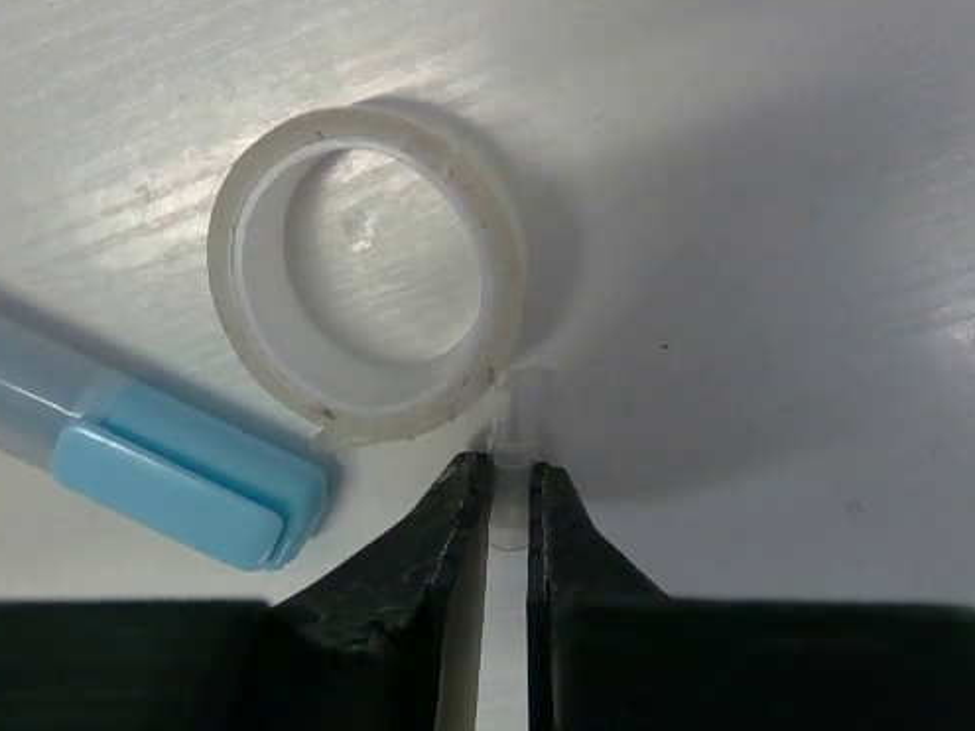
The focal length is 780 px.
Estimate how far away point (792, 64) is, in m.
0.122
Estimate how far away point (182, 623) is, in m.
0.034
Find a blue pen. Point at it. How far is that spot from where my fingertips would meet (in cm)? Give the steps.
Where the fingertips would meet: at (510, 480), depth ~ 14.9 cm
Blue pen: at (136, 450), depth ~ 13.4 cm
Forward = object depth - fingertip depth = 13.4 - 14.9 = -1.5 cm
Right of the fingertips ~ -6.5 cm
Down from the fingertips ~ -0.7 cm
Straight-line distance = sqrt(forward**2 + right**2 + down**2) = sqrt((-1.5)**2 + (-6.5)**2 + (-0.7)**2) = 6.7 cm
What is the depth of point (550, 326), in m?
0.140
